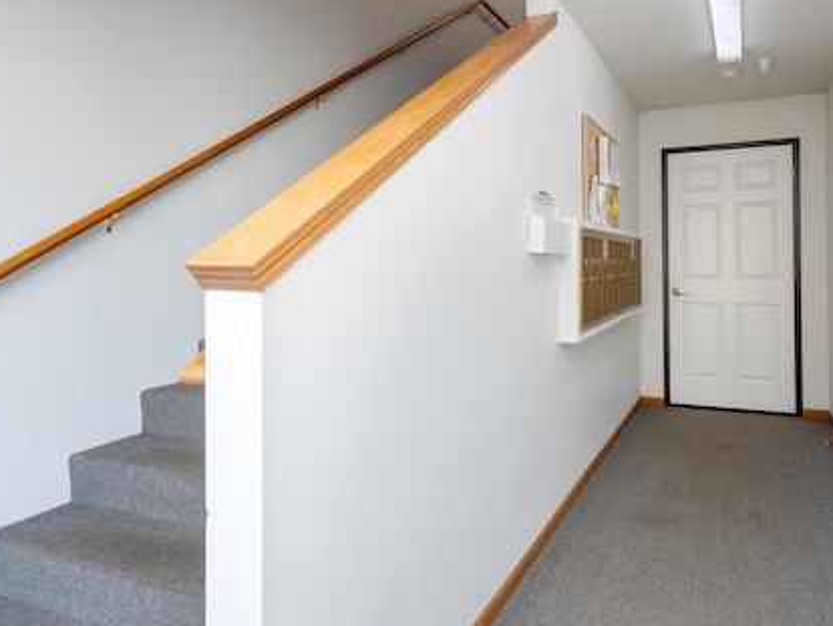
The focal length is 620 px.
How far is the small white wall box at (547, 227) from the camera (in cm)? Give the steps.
Endpoints: (545, 192), (547, 255)
Physical size: about 24.6 cm
Apparent size = sqrt((547 - 545)^2 + (255 - 192)^2) = 63 px
Distance = focal length * physical size / apparent size = 620 * 24.6 / 63 = 242.1 cm
